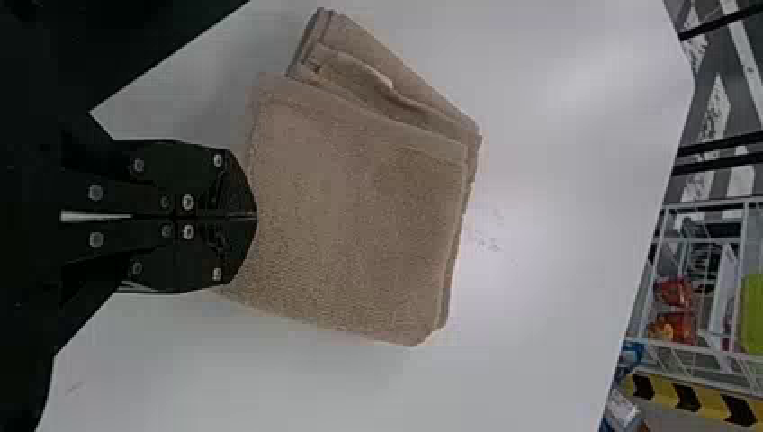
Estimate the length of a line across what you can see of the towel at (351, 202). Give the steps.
Real span ≈ 20.1 cm
Edges: (327, 326), (382, 45)
Apparent span = √((382 − 327)² + (326 − 45)²) = 286 px
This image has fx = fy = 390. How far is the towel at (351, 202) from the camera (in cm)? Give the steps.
Distance = focal length × real span / apparent span = 390 × 20.1 / 286 = 27.4 cm
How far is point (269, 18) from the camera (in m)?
0.285
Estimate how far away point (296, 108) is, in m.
0.242
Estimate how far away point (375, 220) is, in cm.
26.3
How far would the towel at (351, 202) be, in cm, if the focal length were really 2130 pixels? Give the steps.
Distance = focal length × real span / apparent span = 2130 × 20.1 / 286 = 149.7 cm
